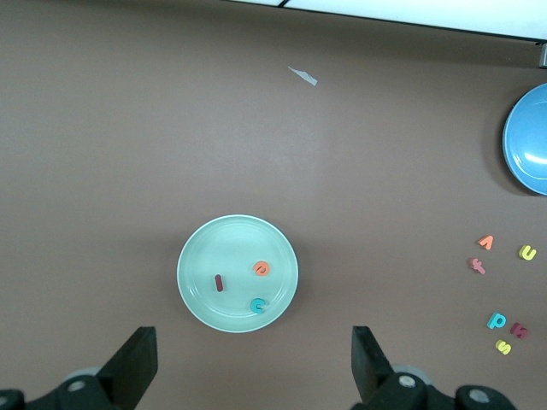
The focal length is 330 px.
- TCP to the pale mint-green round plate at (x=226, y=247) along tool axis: 15.5 inches
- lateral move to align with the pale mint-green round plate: left 2.9 inches
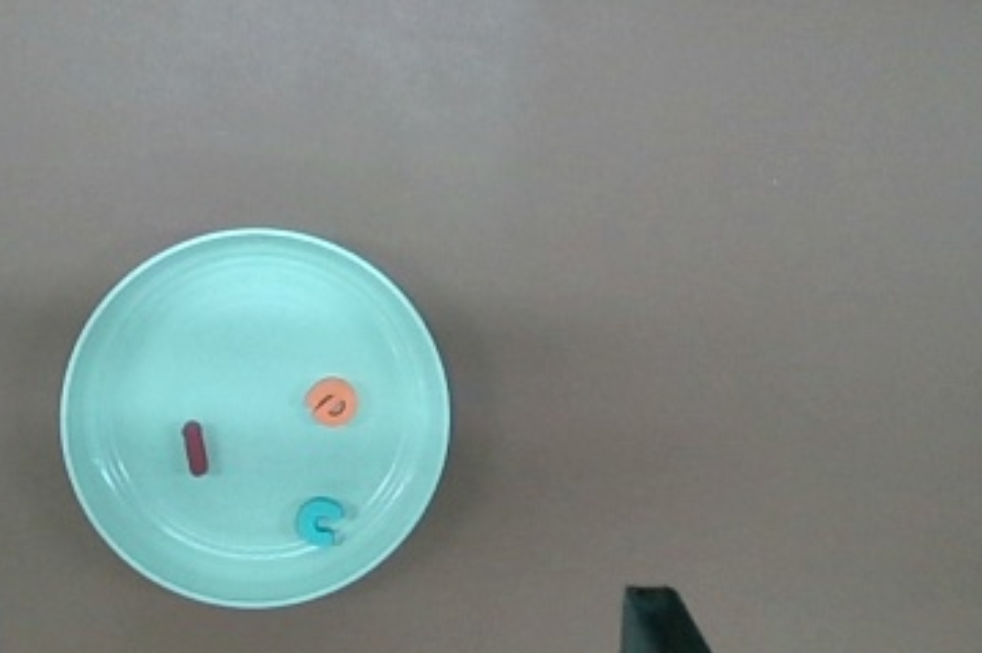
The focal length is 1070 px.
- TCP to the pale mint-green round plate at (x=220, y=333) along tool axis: 15.5 inches
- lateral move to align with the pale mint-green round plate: left 2.9 inches
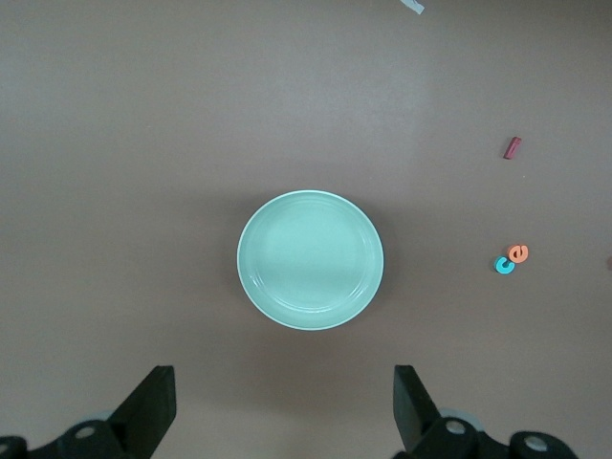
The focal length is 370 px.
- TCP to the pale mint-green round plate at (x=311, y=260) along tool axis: 14.1 inches
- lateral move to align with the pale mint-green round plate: right 0.5 inches
